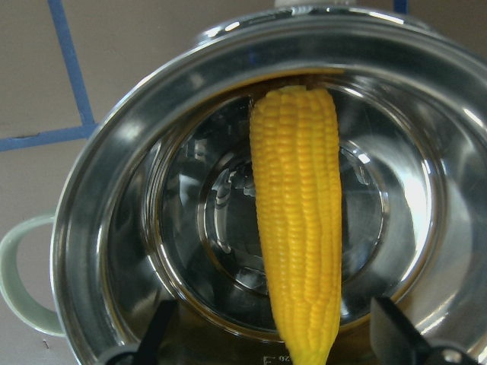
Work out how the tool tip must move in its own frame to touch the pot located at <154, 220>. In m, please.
left: 0.069, up: 0.028 and forward: 0.064

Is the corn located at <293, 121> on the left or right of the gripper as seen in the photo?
right

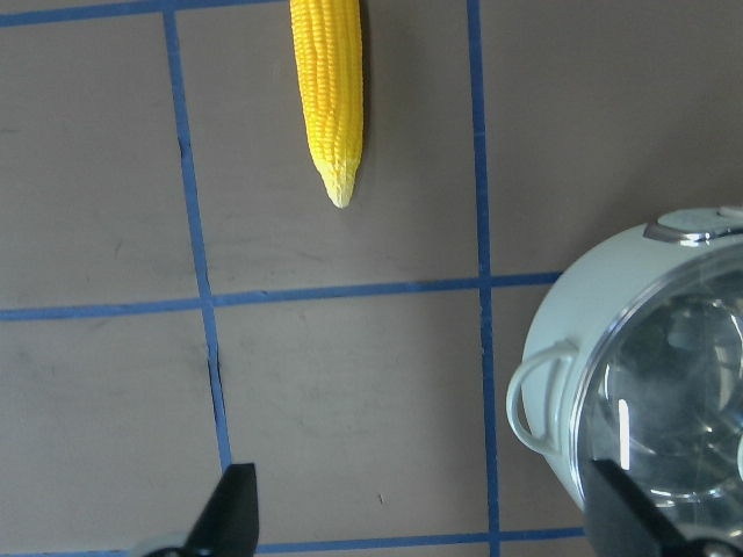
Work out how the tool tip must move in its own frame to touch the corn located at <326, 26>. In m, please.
left: 0.047, up: 0.215 and forward: 0.248

